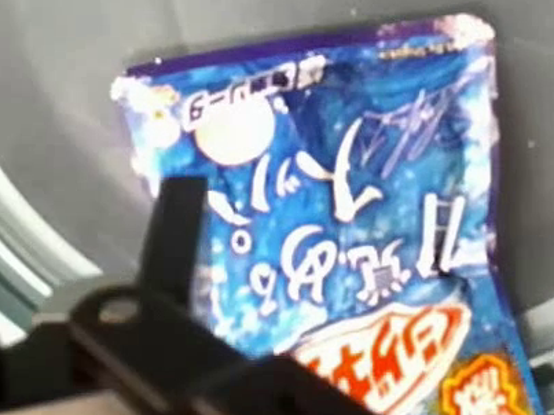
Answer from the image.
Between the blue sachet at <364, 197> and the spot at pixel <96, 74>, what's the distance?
A string stretched from the blue sachet at <364, 197> to the spot at pixel <96, 74> would measure 72 millimetres.
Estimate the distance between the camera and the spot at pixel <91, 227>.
In this image, the depth of the spot at pixel <91, 227> is roughly 242 millimetres.
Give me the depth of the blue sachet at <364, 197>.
The estimated depth of the blue sachet at <364, 197> from the camera is 211 millimetres.
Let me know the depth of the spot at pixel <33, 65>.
From where the picture was taken, the spot at pixel <33, 65> is about 234 millimetres away.
